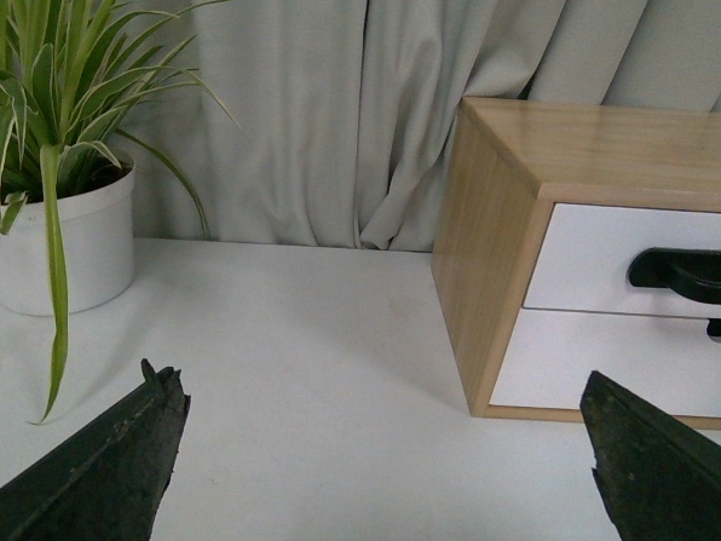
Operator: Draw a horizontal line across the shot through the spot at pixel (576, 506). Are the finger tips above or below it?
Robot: The finger tips appear above the spot at pixel (576, 506) in the shot.
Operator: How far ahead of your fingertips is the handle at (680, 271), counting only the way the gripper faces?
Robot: Something like 19.4 cm.
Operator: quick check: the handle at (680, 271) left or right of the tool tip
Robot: Going by the photo, right.
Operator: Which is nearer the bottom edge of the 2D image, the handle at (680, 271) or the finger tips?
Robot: The finger tips are closer to the bottom edge than the handle at (680, 271).
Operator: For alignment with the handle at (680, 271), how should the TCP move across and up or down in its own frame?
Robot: The gripper should go 21.2 cm right and 6.9 cm down.
